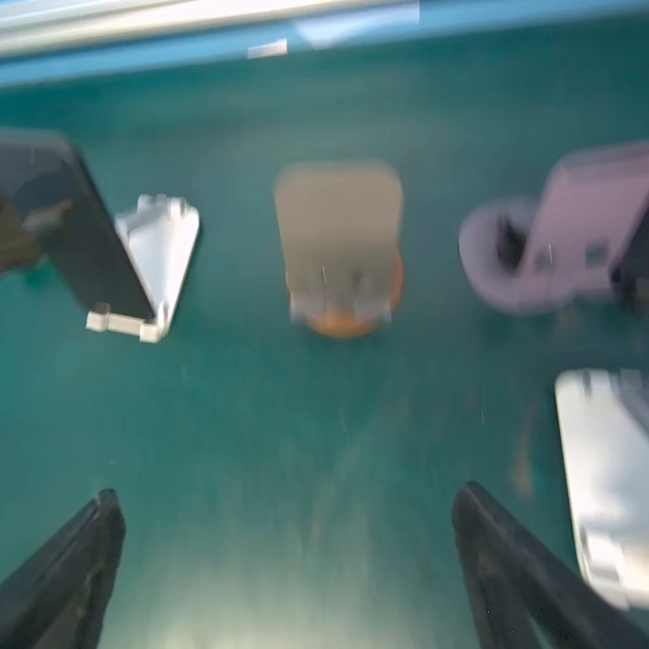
Query: How far should the hand move laterally to line up with the white stand seen at x=163, y=253? Say it as you would aloud.
Result: left: ten centimetres
Query: Measured only along the gripper's pointing direction, how far away from the fingertips is the white stand seen at x=163, y=253? Say it as you would aloud.
Result: twenty-five centimetres
